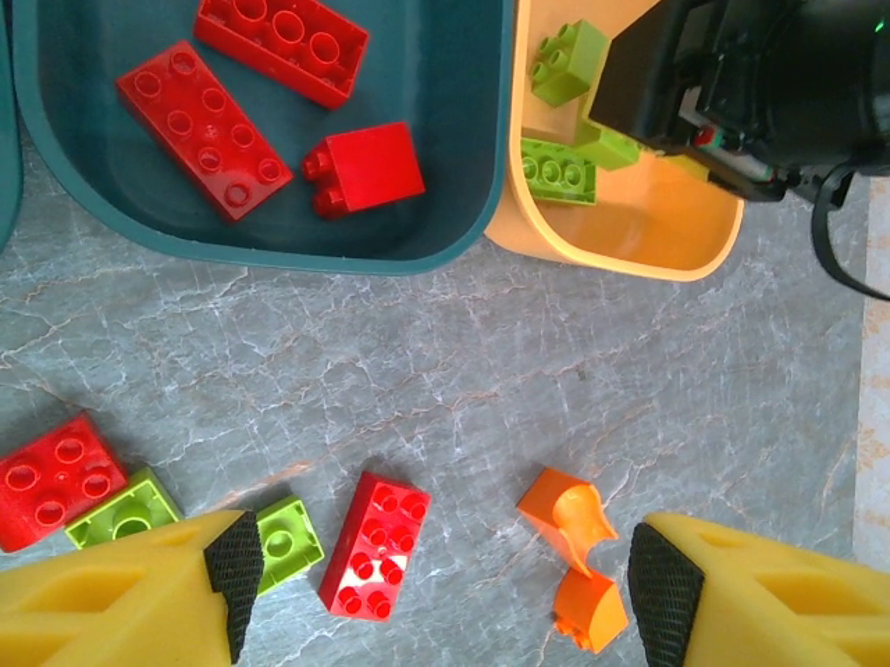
[INFO] straight-line distance the lime square brick @ (570, 59) to the lime rectangular brick @ (292, 548): 11 in
[INFO] estimated 3D distance, the orange tub @ (665, 225) to the red lego @ (171, 91): 11 in
[INFO] the red lego @ (171, 91) depth value: 8 in
[INFO] the lime rectangular brick @ (292, 548) compared to the orange tub, nearer: The lime rectangular brick
